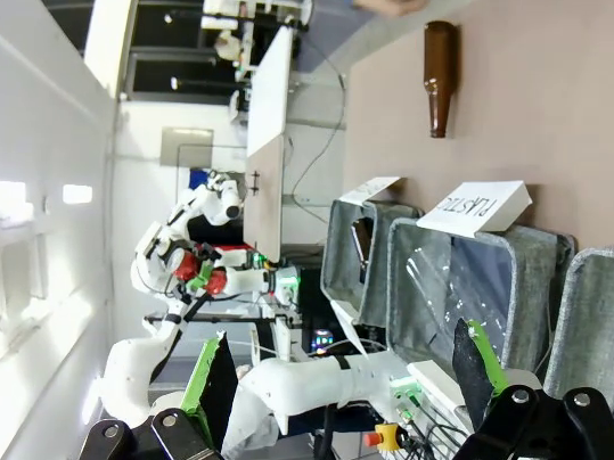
Measured in 3D, the distance from pixel x=410, y=392 to pixel x=529, y=146 is 52.4 cm.
Straight-line distance, pixel x=370, y=352 to pixel x=600, y=97: 61.5 cm.
The depth of pixel x=410, y=392 is 75.3 cm.
In camera coordinates, pixel x=529, y=146 has a depth of 44.9 cm.
The distance between the lens and pixel x=211, y=459 is 8.1 cm.
The camera sees pixel x=370, y=352 at a depth of 78.3 cm.
